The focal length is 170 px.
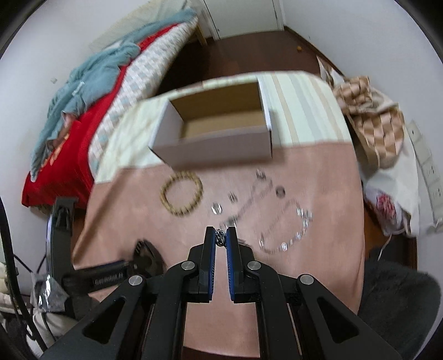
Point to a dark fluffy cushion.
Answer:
[395,299]

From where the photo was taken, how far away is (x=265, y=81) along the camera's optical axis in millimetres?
327

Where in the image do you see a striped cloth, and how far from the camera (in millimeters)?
(301,110), 272 millimeters

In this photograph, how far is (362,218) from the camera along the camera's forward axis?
0.179 metres

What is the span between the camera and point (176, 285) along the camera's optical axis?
0.063 metres

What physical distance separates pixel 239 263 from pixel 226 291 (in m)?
0.157

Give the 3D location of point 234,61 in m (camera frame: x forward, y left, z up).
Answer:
(1.180, -0.126, 1.091)

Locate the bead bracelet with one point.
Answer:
(181, 196)

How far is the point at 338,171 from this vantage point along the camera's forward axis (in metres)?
0.215

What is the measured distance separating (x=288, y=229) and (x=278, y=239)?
0.019 m

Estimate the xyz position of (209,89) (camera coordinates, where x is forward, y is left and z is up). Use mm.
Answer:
(265, 19, 174)

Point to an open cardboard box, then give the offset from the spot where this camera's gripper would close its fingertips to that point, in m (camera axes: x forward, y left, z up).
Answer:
(218, 124), offset (0.181, 0.005, 0.157)

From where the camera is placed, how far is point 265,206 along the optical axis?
0.756ft

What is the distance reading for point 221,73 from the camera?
114.6 cm

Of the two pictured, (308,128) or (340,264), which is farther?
(308,128)

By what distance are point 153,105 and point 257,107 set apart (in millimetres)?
301

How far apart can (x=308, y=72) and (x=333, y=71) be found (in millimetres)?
447

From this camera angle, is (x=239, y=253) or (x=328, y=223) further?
(x=328, y=223)

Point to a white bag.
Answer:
(392, 193)

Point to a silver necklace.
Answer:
[285,226]

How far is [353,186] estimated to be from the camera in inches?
7.85

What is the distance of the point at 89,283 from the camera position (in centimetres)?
10.7

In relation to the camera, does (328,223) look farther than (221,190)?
No
